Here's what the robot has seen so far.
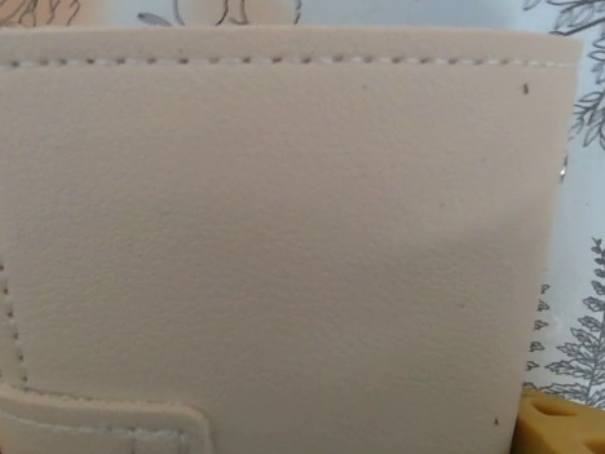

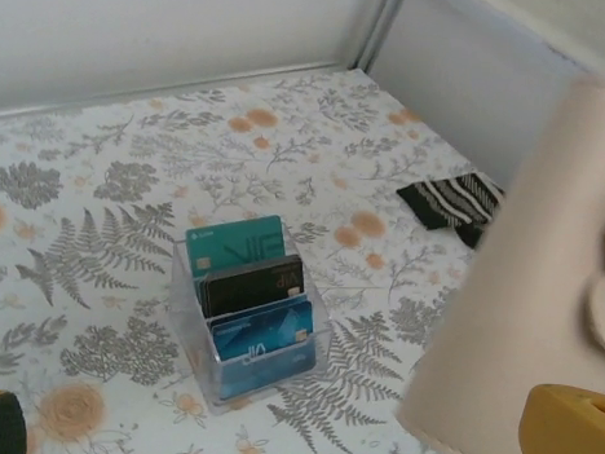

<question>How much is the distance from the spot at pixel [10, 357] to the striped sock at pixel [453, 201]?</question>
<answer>approx. 52.0cm</answer>
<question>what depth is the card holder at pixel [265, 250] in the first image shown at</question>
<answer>approx. 5.7cm</answer>
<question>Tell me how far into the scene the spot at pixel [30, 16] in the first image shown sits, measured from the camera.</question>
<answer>approx. 7.6cm</answer>
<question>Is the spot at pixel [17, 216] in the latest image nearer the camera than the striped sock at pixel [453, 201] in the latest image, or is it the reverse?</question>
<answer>the spot at pixel [17, 216] in the latest image</answer>
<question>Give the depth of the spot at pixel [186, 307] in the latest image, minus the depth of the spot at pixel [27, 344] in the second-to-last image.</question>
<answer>32.7cm</answer>
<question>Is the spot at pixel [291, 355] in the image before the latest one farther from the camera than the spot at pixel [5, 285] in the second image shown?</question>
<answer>no</answer>
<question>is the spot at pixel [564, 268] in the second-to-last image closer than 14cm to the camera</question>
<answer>yes</answer>
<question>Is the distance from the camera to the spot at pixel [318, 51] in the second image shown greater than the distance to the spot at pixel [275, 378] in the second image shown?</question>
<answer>yes</answer>
